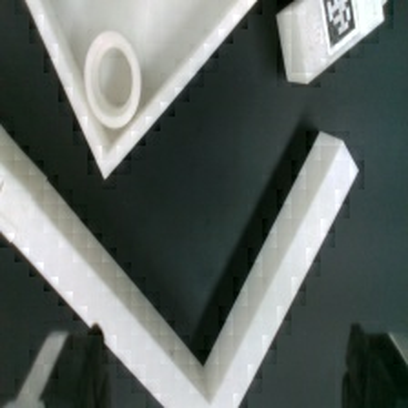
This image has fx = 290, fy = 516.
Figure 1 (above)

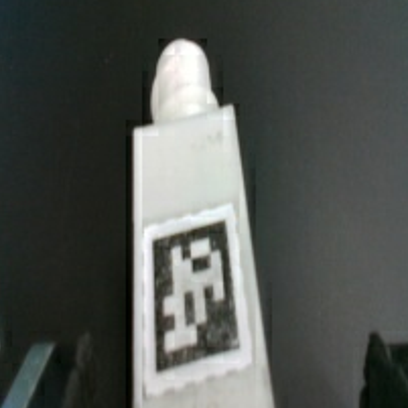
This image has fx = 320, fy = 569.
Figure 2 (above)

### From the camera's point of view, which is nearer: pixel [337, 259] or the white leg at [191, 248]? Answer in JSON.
{"estimate": "white leg at [191, 248]"}

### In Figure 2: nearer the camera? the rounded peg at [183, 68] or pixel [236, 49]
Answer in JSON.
{"estimate": "rounded peg at [183, 68]"}

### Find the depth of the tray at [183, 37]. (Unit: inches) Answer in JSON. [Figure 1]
{"estimate_in": 8.2}

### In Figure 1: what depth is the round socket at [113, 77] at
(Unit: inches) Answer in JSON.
{"estimate_in": 8.0}

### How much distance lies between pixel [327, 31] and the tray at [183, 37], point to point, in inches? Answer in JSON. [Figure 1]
{"estimate_in": 4.0}

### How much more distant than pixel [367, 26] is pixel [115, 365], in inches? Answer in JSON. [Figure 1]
{"estimate_in": 1.2}

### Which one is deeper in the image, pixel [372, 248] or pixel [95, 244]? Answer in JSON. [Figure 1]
{"estimate": "pixel [372, 248]"}

